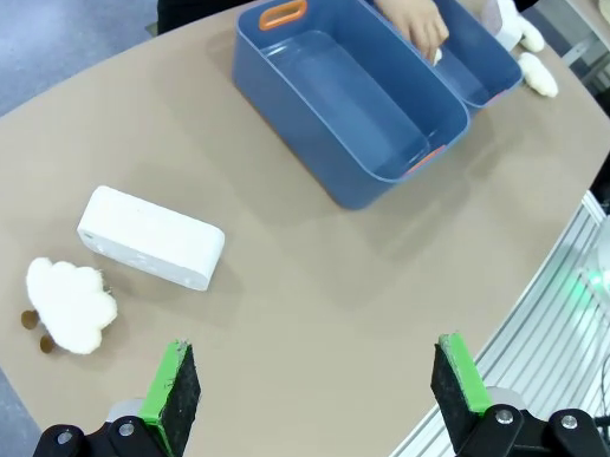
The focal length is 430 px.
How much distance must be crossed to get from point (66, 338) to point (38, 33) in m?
1.75

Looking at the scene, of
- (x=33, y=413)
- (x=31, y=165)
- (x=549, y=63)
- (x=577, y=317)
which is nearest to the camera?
(x=33, y=413)

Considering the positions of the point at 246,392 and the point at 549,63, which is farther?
the point at 549,63

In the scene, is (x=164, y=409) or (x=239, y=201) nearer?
(x=164, y=409)

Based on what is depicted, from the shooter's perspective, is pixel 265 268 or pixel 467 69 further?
pixel 467 69

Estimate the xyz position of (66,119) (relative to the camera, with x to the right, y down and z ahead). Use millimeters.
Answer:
(-288, -132, 452)

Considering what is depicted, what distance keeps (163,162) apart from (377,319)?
1.000 feet

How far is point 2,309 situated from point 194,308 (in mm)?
209

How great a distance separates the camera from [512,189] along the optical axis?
24.61 inches

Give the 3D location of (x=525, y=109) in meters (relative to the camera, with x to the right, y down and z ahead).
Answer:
(0.417, -0.229, 0.718)

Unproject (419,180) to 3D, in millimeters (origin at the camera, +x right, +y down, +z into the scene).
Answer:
(156, -67, 571)

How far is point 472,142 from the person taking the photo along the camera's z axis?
633mm

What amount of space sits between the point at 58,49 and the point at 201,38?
1.36 m

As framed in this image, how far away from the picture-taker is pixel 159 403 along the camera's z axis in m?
0.10

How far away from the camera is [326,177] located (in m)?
0.49

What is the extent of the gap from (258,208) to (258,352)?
16.1 cm

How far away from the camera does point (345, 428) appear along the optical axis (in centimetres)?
42.2

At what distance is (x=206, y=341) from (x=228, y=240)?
0.370 feet

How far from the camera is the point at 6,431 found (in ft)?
3.12

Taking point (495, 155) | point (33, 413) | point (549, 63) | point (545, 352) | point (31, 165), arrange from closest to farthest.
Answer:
point (33, 413)
point (31, 165)
point (495, 155)
point (545, 352)
point (549, 63)

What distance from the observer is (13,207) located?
0.40 m

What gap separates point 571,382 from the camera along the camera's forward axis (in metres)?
0.70

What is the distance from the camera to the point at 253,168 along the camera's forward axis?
19.75 inches
